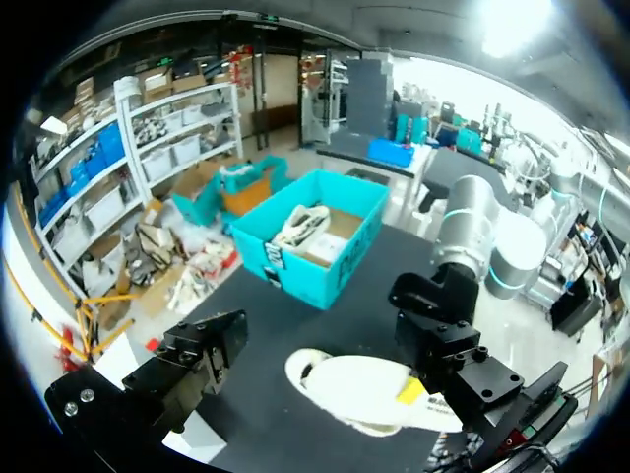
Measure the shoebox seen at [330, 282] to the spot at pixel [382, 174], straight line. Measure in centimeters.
Roughly 113.4 centimeters
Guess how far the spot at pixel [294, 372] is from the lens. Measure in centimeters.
Roughly 33.2 centimeters
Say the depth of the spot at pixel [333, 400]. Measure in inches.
Roughly 7.3 inches
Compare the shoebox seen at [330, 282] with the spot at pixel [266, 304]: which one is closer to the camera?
The shoebox seen at [330, 282]
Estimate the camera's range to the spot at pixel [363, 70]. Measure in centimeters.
Roughly 123.7 centimeters
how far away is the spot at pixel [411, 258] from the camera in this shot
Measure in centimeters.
Roughly 63.0 centimeters
